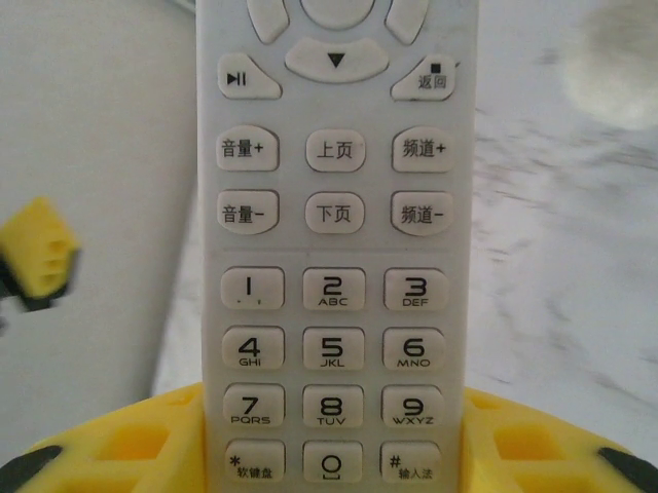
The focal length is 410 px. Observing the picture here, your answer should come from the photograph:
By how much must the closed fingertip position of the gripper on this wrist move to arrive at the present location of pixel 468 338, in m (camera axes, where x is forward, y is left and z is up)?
(0.215, -0.106, -0.032)

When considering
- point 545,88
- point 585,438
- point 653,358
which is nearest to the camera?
point 585,438

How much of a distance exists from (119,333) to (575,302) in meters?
0.681

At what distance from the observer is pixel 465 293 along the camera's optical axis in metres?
0.071

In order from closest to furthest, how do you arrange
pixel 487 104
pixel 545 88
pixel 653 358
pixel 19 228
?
pixel 653 358 < pixel 19 228 < pixel 545 88 < pixel 487 104

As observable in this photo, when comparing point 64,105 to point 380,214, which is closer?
point 380,214

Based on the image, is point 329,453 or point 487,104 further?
point 487,104

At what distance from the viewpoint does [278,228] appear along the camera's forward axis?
0.227ft

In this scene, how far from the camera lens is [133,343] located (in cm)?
70.7

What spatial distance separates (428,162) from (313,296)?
0.098 feet

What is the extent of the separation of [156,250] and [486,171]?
0.586m

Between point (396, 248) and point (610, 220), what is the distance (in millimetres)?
248

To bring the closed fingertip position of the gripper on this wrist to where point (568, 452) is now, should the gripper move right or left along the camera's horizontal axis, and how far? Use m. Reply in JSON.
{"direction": "right", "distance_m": 0.039}

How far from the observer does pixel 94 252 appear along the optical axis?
25.48 inches

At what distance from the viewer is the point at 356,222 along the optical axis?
0.224 ft

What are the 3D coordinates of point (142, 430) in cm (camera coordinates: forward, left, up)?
(7.1, 3.3, -3.2)

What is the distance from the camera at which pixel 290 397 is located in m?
0.072

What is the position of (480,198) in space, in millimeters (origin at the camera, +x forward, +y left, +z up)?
(319, -120, 40)

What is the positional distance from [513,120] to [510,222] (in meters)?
0.080

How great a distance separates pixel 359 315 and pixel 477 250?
267 mm

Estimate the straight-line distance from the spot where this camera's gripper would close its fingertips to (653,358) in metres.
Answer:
0.229

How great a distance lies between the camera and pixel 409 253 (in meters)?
0.069

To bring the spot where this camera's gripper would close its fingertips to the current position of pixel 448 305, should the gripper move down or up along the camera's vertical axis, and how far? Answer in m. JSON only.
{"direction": "up", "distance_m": 0.026}

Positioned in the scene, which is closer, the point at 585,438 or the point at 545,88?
the point at 585,438

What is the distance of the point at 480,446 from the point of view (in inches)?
2.59

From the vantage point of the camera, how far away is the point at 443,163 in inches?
2.67

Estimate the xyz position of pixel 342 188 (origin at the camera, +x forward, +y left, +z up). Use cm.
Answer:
(6.9, -0.2, 1.0)
